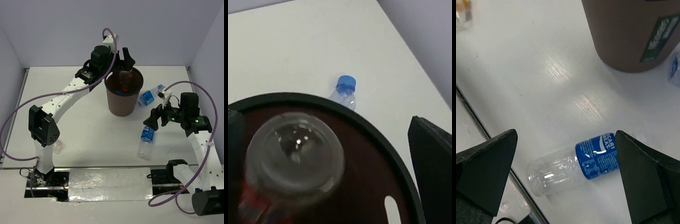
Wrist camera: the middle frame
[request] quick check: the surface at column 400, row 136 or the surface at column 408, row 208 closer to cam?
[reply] surface at column 408, row 208
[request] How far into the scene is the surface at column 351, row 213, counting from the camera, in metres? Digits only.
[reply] 0.286
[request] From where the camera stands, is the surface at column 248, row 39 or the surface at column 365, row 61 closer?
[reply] surface at column 248, row 39
